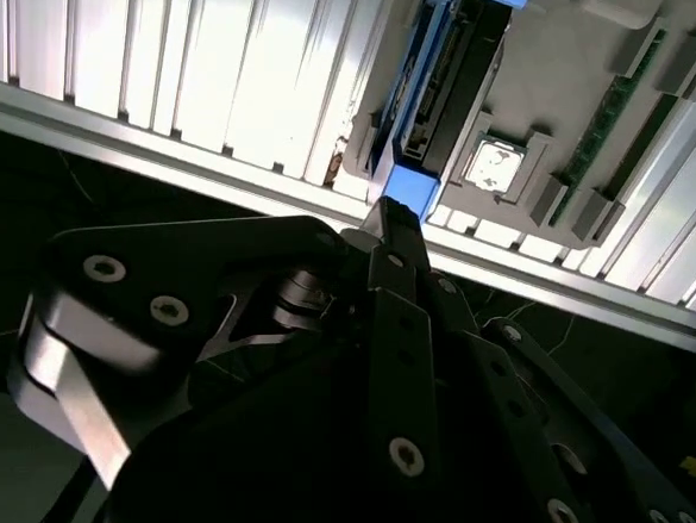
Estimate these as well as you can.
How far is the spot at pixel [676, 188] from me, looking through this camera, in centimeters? Maybe 35.5 centimeters.
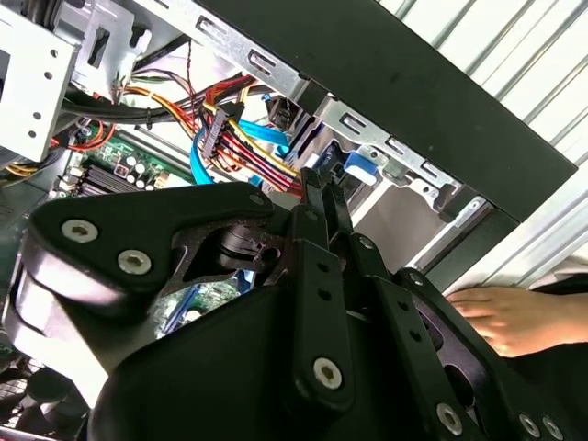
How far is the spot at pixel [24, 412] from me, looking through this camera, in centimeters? Maybe 33.2 centimeters.
